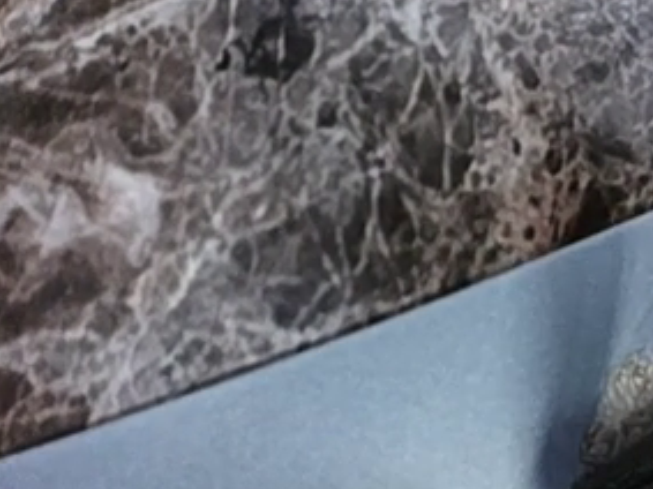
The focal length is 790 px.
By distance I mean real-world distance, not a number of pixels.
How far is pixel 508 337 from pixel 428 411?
16 millimetres

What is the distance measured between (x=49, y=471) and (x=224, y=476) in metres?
0.02

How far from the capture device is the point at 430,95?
0.10 m

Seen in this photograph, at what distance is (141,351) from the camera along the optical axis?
8.6 cm

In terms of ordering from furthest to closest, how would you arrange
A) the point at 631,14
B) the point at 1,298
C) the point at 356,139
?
1. the point at 631,14
2. the point at 356,139
3. the point at 1,298

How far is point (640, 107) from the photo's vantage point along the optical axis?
12.4 cm

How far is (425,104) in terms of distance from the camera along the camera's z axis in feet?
0.34

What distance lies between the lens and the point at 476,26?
0.359 ft

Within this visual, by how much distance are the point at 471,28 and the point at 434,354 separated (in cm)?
4.6

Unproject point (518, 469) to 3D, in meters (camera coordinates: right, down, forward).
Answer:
(0.026, 0.032, 0.107)

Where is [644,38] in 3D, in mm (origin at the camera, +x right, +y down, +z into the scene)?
(55, -36, 126)

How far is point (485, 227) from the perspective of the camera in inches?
4.25

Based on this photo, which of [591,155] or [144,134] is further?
[591,155]

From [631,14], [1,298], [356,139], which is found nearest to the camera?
[1,298]

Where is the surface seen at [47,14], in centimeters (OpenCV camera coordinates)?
(-3.2, -2.5, 8.2)

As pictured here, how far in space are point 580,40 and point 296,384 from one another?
0.07m

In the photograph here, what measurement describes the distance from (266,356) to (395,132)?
0.03 m

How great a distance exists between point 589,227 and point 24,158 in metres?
0.08

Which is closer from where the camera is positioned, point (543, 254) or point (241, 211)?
point (241, 211)

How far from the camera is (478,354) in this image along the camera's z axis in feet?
0.35

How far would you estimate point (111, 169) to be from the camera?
0.09m

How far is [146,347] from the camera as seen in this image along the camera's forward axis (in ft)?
0.28

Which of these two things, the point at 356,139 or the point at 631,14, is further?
the point at 631,14
